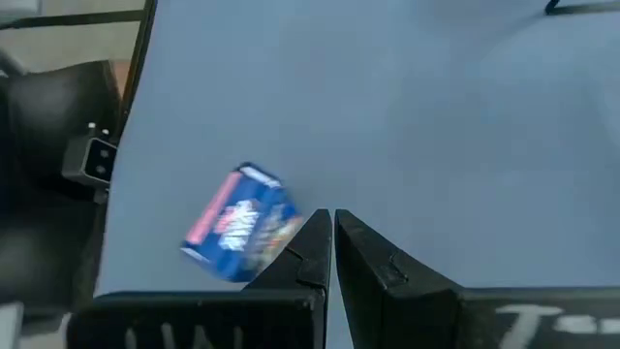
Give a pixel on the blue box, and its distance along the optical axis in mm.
(242, 225), 205 millimetres
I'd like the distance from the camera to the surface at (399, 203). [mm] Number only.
322
